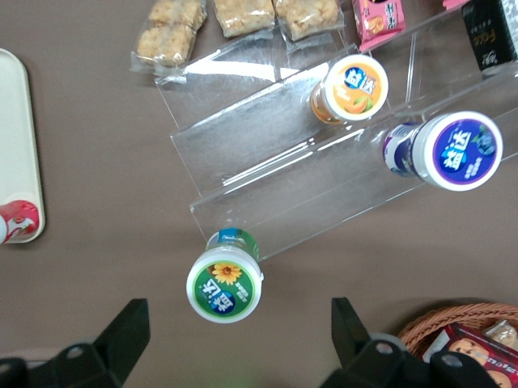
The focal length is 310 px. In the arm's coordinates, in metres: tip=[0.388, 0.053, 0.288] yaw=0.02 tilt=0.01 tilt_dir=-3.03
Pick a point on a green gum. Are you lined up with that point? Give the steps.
Green gum: pixel (223, 283)
Going straight down, the gripper lands at: (250, 254)
Gap right in the picture ~ -0.019 m
Gap up in the picture ~ -0.020 m
Picture right, in the arm's axes = (cos(yaw), sin(yaw)) = (cos(0.02), sin(0.02)) = (1.000, 0.020)
Picture up, in the arm's axes = (-sin(yaw), cos(yaw)) = (-0.020, 1.000)
Move = gap right * picture right + gap up * picture up = -0.019 * (1.000, 0.020) + (-0.020) * (-0.020, 1.000) = (-0.019, -0.020) m
Target = tip + move = (0.388, 0.053) + (-0.019, -0.020) = (0.369, 0.033) m
Length of the move = sqrt((-0.019)**2 + (-0.020)**2) = 0.028 m
Lined up (within 0.02 m)? 0.028 >= 0.02, so no
